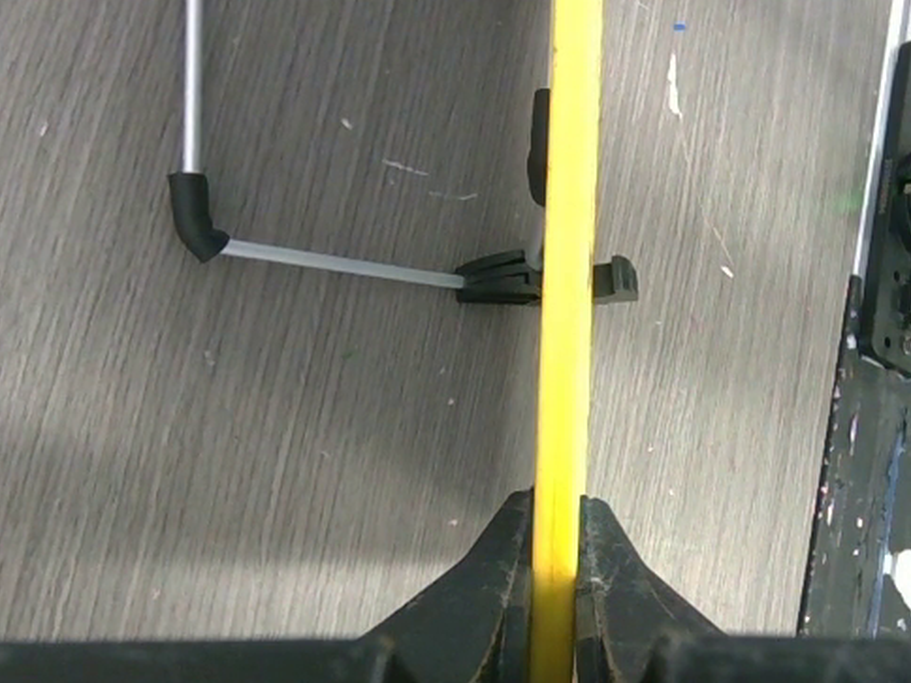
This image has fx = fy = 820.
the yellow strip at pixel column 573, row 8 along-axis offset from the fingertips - 2.4 centimetres.
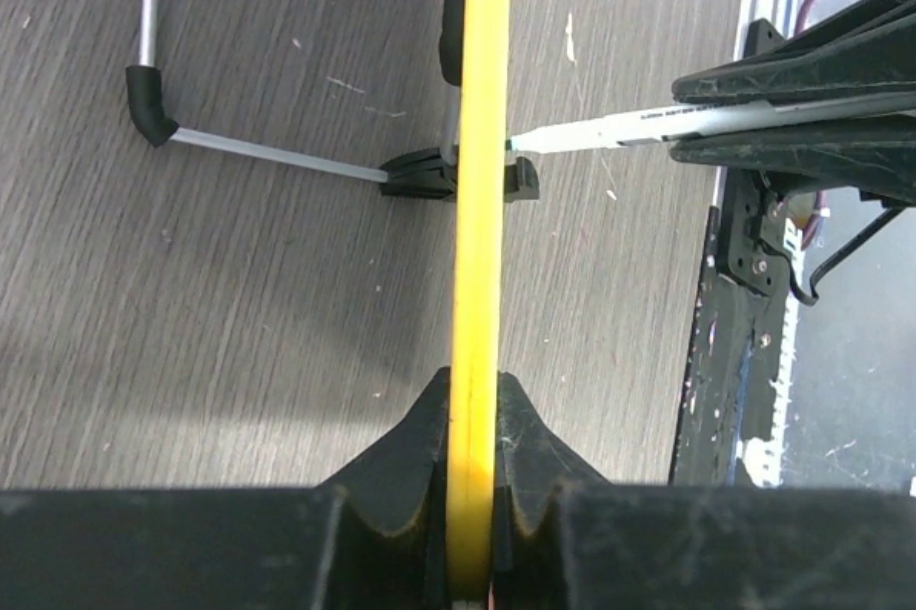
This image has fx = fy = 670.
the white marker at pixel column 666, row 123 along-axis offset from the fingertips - 8.1 centimetres.
